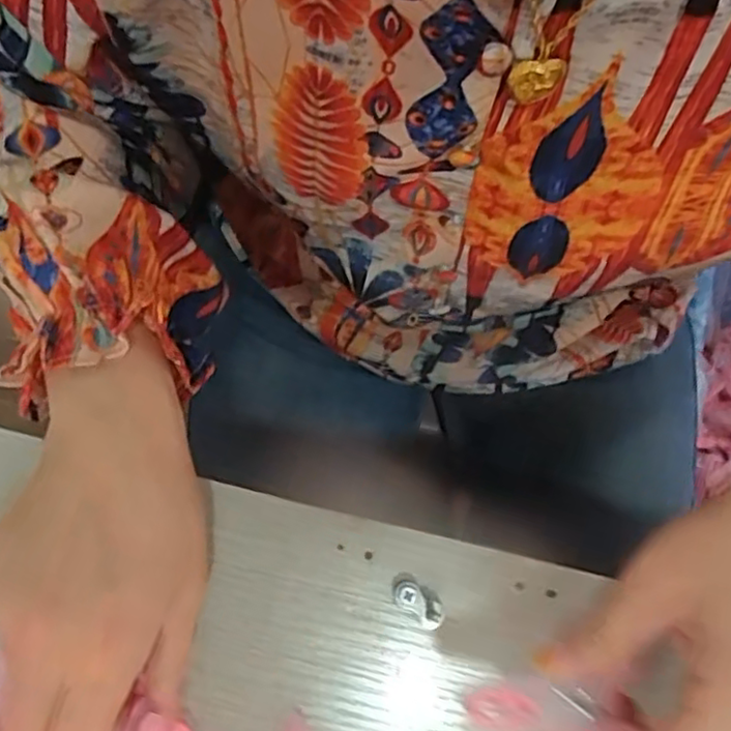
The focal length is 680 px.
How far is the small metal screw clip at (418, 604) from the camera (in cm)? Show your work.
Edges: (397, 583), (442, 623)
Physical size ≈ 2.6 cm
Apparent size = √((442 - 397)² + (623 - 583)²) = 60 px
Distance from the camera = focal length · physical size / apparent size = 680 · 2.6 / 60 = 29.5 cm
